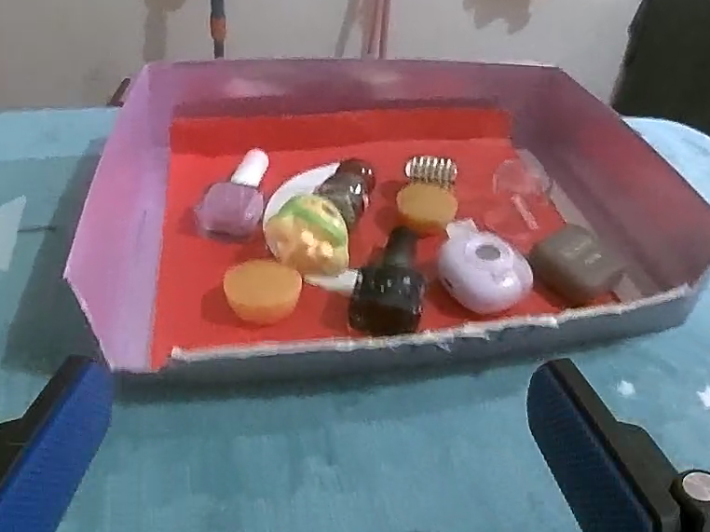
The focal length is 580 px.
direction to move the purple nail polish bottle at (228,205) to reach the brown eyeshadow case at (578,261), left or right: right
Toward the dark bottle at (389,289), the purple nail polish bottle at (228,205) must move in the image in this vertical direction: down.
Horizontal move in the image needed to bring the green-and-yellow toy at (309,235) to the pink-walled box at (121,210): left.
the location of the dark bottle at (389,289) relative to the brown eyeshadow case at (578,261), in camera left/right, up/down, forward/back: 111 mm left, 9 mm down and 25 mm back
